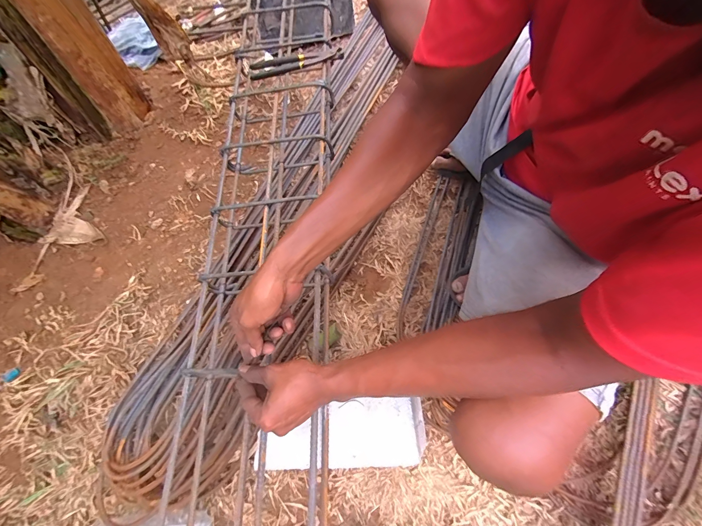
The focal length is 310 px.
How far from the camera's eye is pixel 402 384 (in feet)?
1.097

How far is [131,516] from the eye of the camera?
0.642m

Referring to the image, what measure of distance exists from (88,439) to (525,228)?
1.024m

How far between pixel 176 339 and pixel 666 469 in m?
1.046

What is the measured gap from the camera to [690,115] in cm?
16.8

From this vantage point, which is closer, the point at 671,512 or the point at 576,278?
the point at 576,278

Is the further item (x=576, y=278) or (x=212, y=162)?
(x=212, y=162)

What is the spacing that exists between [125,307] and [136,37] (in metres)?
0.894

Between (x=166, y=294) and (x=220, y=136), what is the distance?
51.5cm

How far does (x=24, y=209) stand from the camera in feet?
2.503

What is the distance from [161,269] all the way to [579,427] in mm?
874

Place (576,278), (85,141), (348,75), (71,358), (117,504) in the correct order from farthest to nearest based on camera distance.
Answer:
1. (348,75)
2. (85,141)
3. (71,358)
4. (117,504)
5. (576,278)

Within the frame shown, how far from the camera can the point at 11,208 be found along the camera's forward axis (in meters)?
0.735

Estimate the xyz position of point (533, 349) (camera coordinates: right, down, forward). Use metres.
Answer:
(0.155, 0.074, 0.262)

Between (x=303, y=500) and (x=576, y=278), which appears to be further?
(x=303, y=500)

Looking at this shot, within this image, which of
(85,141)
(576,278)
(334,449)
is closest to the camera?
(576,278)

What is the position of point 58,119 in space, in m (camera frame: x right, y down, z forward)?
(-0.788, -0.387, 0.833)

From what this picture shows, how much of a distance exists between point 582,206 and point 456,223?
49.6 centimetres

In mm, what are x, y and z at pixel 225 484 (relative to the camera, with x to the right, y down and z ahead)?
(-266, 469, 655)

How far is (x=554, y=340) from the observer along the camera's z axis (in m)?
0.258

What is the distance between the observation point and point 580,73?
8.88 inches

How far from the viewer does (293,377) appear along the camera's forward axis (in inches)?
15.48

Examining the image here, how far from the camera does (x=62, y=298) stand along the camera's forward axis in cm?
78.6
